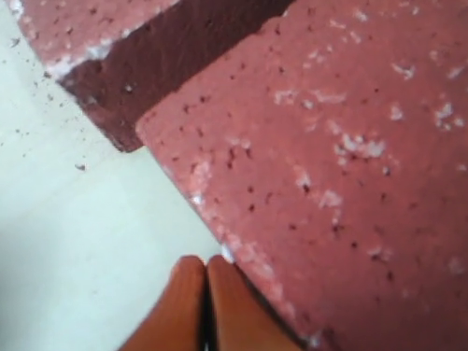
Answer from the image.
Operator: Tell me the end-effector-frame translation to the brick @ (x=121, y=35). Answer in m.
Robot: left by 0.021 m, up by 0.063 m, forward by 0.020 m
